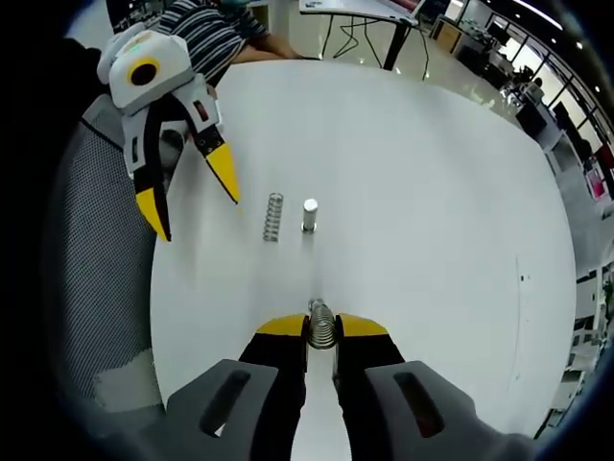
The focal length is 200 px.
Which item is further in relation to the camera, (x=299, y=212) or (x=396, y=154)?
(x=396, y=154)

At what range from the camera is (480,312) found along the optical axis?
19.6 centimetres

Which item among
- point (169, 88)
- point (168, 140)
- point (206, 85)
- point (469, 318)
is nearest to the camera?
point (169, 88)

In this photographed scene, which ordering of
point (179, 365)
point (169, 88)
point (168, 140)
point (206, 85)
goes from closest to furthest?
point (169, 88), point (206, 85), point (179, 365), point (168, 140)

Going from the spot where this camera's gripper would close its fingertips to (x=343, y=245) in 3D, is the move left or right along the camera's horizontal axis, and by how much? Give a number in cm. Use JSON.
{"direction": "right", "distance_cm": 2.8}

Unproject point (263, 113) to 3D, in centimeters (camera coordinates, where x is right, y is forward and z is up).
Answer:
(-8.2, 28.1, 18.1)

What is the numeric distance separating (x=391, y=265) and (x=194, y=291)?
225 mm

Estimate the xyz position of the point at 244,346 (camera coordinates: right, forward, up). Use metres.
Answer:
(-0.073, 0.176, -0.123)

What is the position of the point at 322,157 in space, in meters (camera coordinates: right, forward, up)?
(0.011, 0.256, 0.091)

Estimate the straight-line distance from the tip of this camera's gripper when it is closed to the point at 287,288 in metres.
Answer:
0.081

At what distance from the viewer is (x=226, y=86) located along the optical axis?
309mm

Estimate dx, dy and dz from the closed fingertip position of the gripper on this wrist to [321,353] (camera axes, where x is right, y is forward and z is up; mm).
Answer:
(3, 53, -67)

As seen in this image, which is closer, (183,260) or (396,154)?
(183,260)

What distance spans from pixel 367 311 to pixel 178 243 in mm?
232

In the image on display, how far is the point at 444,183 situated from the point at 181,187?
381mm

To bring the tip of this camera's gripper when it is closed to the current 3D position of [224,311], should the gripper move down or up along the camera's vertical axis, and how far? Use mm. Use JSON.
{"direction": "down", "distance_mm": 27}

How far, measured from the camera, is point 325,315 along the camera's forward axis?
120 millimetres

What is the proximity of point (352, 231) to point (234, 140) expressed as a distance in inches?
8.22

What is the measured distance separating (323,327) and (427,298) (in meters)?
0.162

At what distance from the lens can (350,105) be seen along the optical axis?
0.981 feet

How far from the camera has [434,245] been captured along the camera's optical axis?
0.738 feet

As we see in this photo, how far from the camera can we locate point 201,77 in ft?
0.417

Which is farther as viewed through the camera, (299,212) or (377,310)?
(299,212)

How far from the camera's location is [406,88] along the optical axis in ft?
1.113

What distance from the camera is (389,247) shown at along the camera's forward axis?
22.1 centimetres

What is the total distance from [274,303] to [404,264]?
149mm

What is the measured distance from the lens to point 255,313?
0.621 feet
